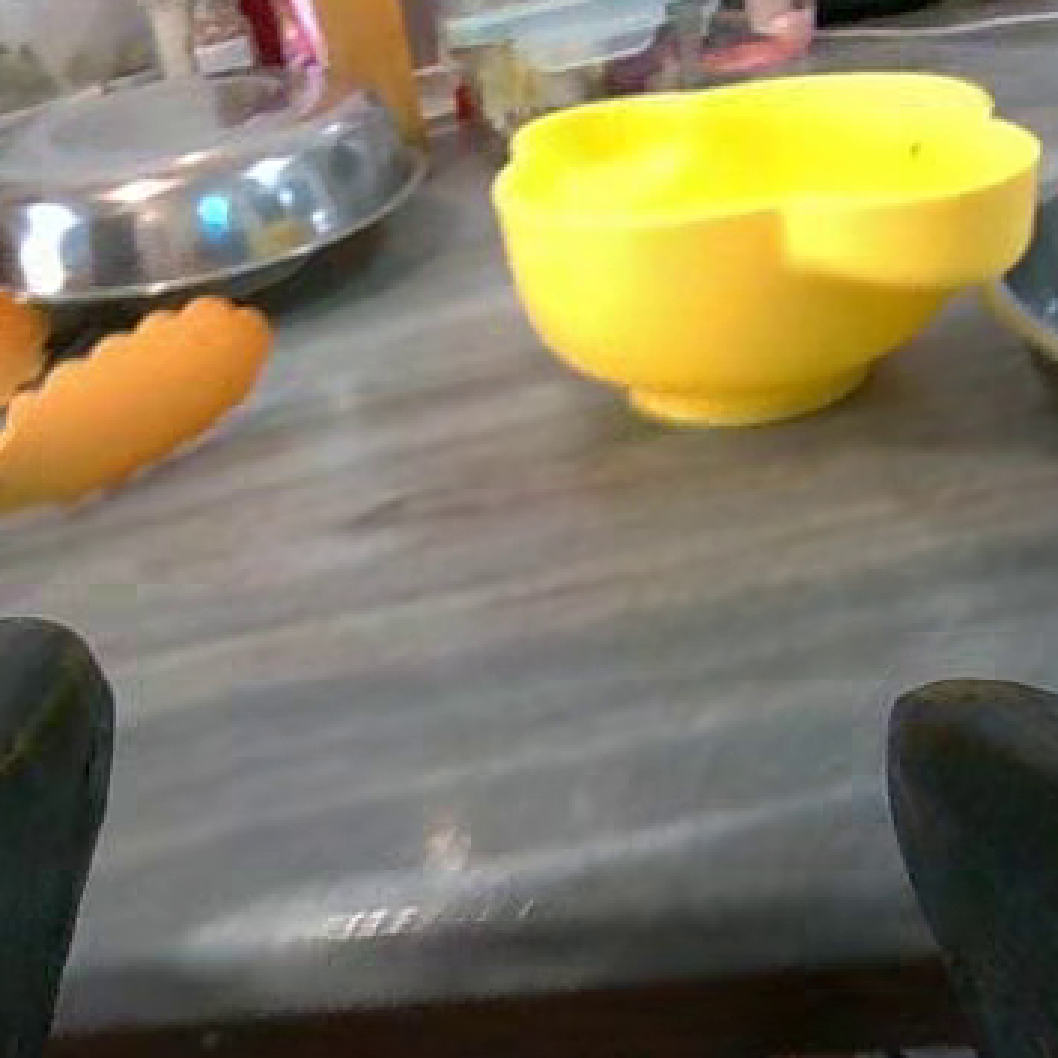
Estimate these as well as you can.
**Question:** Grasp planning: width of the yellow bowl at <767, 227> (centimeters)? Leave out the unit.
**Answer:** 10.3

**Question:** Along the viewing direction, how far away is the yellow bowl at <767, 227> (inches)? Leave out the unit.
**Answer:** 8.9

